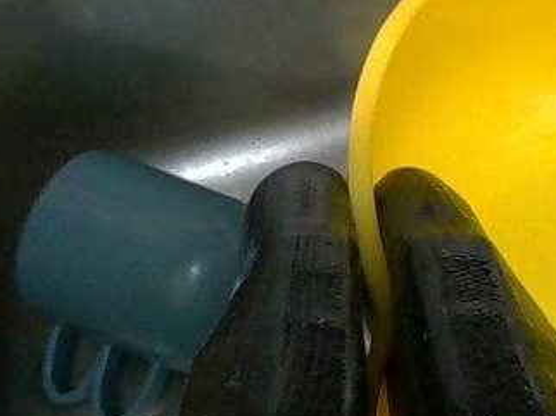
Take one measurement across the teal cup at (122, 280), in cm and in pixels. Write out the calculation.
True span ≈ 10.6 cm
Edges: (71, 402), (167, 173)
Span in the image = √((167 - 71)² + (402 - 173)²) = 248 px
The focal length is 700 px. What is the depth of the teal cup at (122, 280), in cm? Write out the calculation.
Distance = focal length · true span / span in the image = 700 · 10.6 / 248 = 29.9 cm
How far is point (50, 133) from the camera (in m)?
0.318
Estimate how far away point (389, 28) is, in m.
0.103
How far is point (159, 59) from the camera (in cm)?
33.1
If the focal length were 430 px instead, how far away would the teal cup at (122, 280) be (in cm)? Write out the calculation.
Distance = focal length · true span / span in the image = 430 · 10.6 / 248 = 18.4 cm
